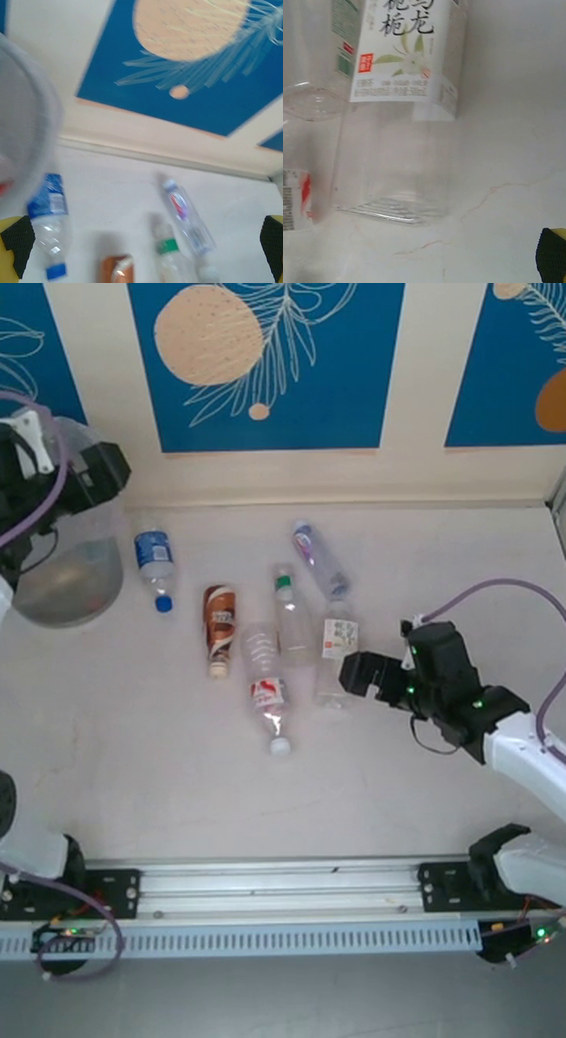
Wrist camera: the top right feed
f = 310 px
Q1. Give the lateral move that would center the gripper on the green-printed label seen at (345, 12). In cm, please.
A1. 3.2 cm to the left.

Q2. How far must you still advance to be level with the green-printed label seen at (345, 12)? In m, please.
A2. Approx. 0.178 m.

